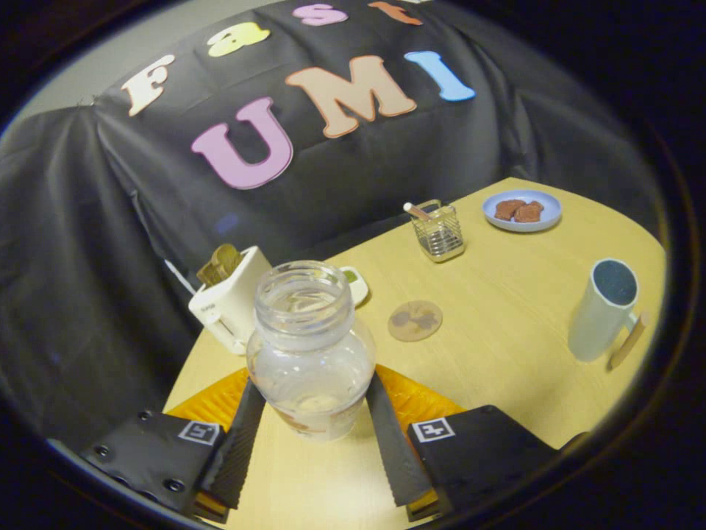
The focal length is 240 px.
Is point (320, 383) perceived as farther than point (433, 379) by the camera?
No

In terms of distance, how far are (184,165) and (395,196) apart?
66.1 centimetres

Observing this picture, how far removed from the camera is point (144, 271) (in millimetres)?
545

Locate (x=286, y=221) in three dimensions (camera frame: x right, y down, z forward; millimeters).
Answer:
(-196, -152, 691)

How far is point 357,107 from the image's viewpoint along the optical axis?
1.825 ft

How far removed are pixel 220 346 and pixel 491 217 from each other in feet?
2.187

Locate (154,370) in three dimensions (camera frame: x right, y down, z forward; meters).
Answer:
(-0.575, 0.360, 0.464)

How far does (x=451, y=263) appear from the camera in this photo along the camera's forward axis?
41.9 cm

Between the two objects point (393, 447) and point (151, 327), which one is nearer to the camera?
point (393, 447)

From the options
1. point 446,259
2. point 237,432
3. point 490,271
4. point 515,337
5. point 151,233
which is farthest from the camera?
point 151,233

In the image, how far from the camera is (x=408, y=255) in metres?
0.493

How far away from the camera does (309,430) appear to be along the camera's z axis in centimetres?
11.3

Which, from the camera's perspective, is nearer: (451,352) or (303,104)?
(451,352)

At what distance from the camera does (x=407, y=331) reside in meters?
0.323

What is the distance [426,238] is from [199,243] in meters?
0.668

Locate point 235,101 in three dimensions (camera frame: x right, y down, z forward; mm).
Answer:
(-316, -564, 484)

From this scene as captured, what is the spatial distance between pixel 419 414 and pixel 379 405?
2.3cm

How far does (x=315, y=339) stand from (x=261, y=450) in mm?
297

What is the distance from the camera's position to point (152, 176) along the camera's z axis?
52.3 cm

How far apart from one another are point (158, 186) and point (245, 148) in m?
0.328

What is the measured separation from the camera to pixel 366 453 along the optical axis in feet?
0.611

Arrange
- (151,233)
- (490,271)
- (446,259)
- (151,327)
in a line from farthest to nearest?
(151,233) > (151,327) > (446,259) > (490,271)

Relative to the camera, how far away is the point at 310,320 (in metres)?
0.082
